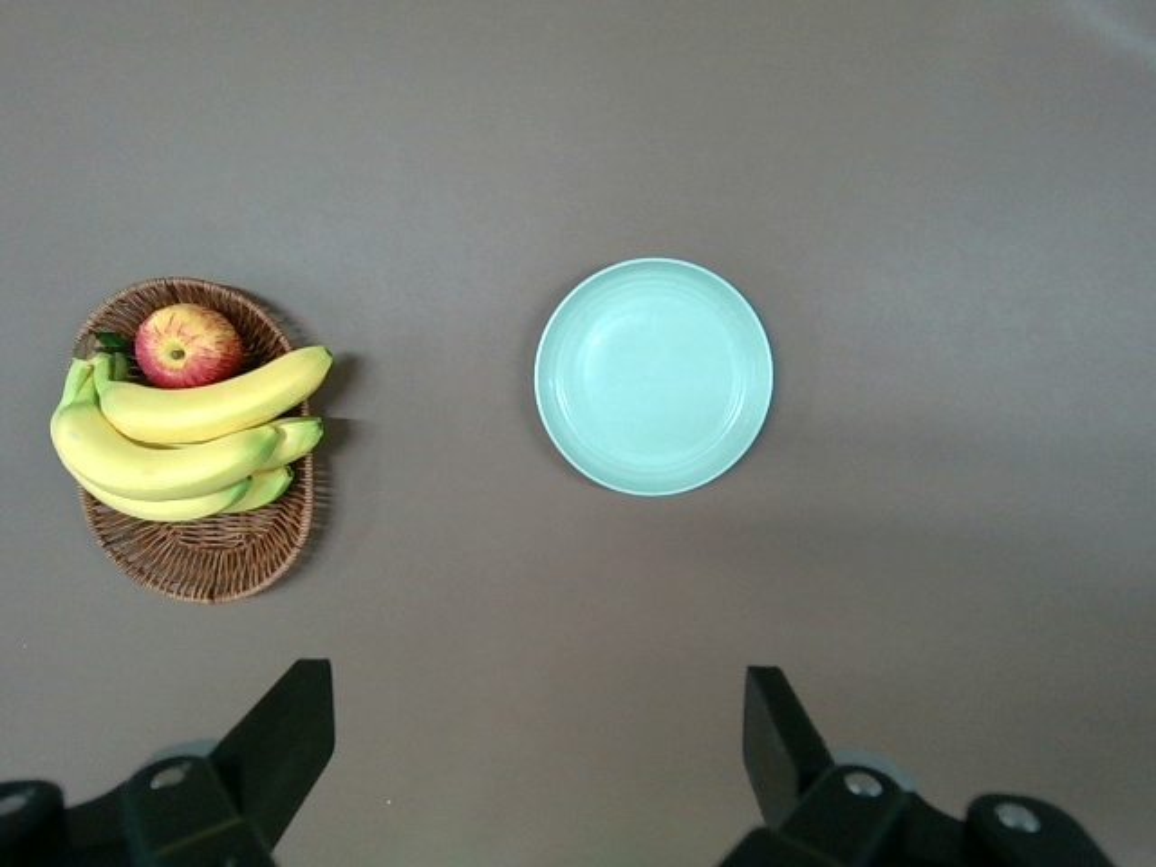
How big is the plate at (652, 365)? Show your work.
Actual size: about 19.9 cm
Opposite edges: (535, 377), (772, 377)
Size in the image = 772 - 535 = 237 px
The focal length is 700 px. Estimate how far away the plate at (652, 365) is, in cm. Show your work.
Depth = focal length * actual size / size in the image = 700 * 19.9 / 237 = 58.8 cm
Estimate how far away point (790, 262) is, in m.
0.595
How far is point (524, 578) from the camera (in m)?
0.640
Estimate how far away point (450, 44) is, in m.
0.571
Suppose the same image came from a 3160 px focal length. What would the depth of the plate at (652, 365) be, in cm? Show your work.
Depth = focal length * actual size / size in the image = 3160 * 19.9 / 237 = 265.3 cm
